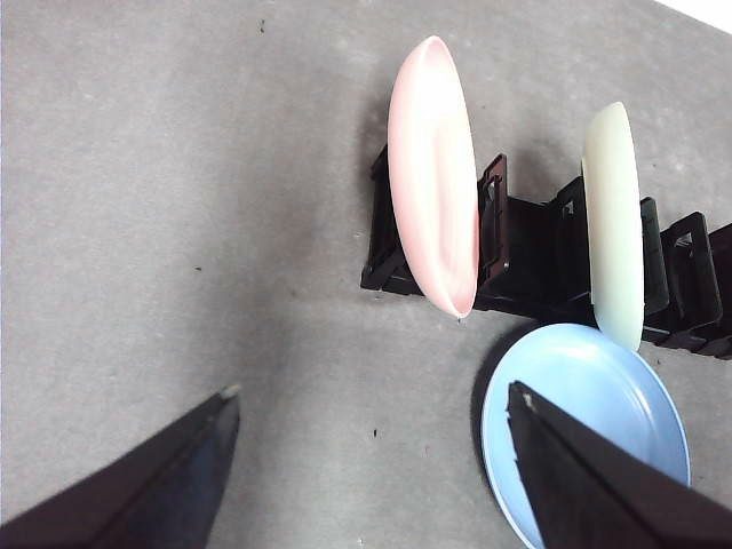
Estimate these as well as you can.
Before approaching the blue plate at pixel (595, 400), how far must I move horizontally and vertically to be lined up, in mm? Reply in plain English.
189 mm to the right and 188 mm down should do it.
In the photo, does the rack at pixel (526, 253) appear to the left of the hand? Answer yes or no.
no
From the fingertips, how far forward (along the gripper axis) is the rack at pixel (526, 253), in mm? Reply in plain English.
358 mm or so.
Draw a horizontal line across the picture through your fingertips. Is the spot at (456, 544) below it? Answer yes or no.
Yes.
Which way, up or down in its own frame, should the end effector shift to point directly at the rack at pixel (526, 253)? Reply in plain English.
In the tool frame, the vertical direction toward the rack at pixel (526, 253) is down.
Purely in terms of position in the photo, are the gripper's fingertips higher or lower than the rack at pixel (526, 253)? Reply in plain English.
The gripper's fingertips are lower in the photo.
